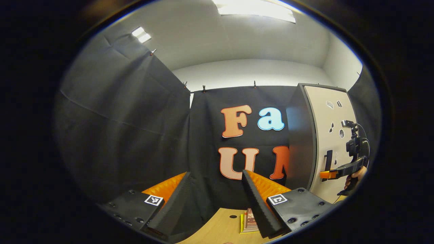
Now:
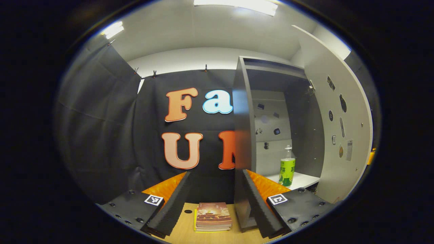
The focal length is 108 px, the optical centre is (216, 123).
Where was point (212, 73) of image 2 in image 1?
[262, 90]
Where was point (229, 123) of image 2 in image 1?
[281, 139]
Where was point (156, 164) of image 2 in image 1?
[207, 174]
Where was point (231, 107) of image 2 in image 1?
[283, 124]
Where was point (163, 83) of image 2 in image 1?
[216, 99]
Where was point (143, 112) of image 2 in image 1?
[198, 127]
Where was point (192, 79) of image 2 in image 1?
[243, 96]
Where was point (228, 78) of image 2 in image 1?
[278, 95]
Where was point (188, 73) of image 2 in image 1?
[238, 90]
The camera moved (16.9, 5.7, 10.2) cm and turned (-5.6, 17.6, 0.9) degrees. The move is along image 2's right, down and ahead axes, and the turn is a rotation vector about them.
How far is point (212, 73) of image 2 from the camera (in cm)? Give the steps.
Same point in image 1: (262, 90)
Lens distortion: too large to triangulate
Depth by eye ~ 89.4 cm
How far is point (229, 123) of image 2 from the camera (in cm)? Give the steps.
Same point in image 1: (281, 139)
Lens distortion: too large to triangulate
Depth by eye ~ 73.4 cm
